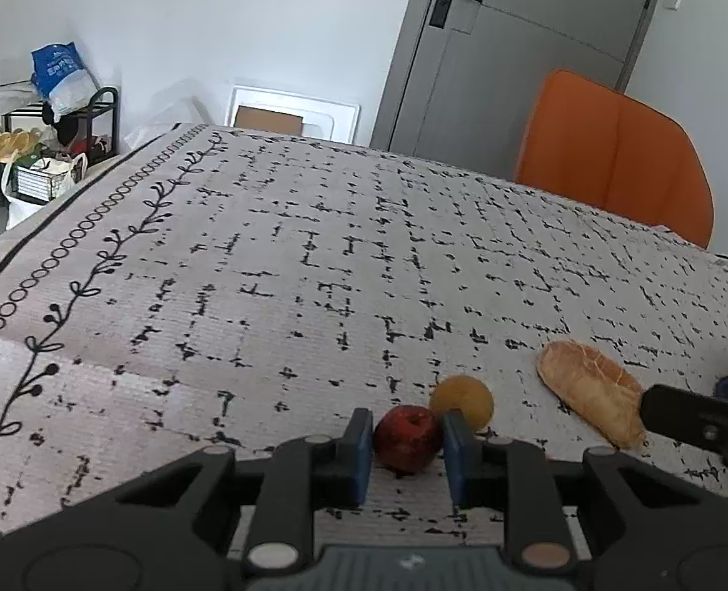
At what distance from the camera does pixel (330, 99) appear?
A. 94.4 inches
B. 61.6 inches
B. 61.6 inches
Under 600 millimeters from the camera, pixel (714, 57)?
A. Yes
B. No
B. No
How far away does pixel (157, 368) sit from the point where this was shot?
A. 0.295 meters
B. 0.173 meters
B. 0.173 meters
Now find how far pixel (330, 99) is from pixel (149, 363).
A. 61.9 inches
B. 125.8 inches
A. 61.9 inches
